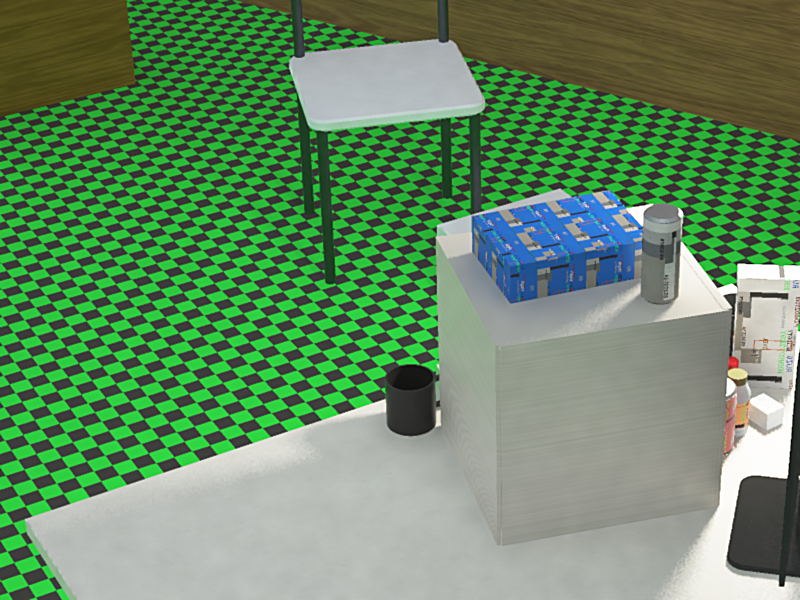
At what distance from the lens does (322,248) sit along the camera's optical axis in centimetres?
522.0

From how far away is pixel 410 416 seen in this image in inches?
120.59

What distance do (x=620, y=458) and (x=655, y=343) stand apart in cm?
18.9

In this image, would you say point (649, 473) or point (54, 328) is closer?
point (649, 473)

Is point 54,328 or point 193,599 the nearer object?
point 193,599

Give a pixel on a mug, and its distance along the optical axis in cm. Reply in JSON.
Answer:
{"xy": [411, 399], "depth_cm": 304.7}

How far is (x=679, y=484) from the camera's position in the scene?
2864 mm

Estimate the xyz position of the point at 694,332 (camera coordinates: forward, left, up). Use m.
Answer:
(2.735, -0.404, -0.045)

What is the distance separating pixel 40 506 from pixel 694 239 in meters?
1.88

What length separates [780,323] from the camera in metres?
3.10

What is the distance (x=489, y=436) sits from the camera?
2.79 m

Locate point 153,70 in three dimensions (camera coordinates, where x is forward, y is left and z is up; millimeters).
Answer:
(6223, 769, 716)

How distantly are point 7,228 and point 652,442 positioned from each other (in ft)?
9.67

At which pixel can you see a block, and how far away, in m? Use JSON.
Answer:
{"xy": [766, 412], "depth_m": 3.050}

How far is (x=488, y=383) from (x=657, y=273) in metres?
0.28

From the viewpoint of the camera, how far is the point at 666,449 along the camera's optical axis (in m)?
2.83

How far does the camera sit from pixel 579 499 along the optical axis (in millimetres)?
2833

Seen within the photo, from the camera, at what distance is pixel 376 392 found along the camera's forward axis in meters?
4.63

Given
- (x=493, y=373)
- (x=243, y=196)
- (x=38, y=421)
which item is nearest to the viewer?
(x=493, y=373)
